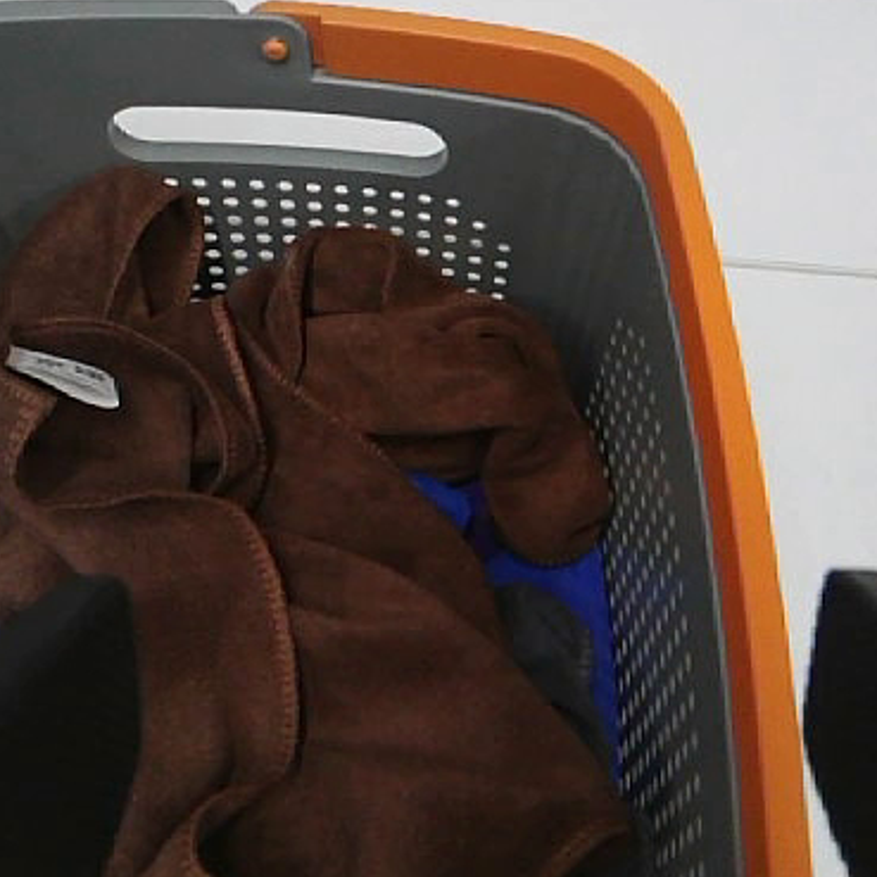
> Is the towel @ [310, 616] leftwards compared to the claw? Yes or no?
Yes
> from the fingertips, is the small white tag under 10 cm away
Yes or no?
No
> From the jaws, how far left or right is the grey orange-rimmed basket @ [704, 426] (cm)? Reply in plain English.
6.5 cm to the right, roughly.
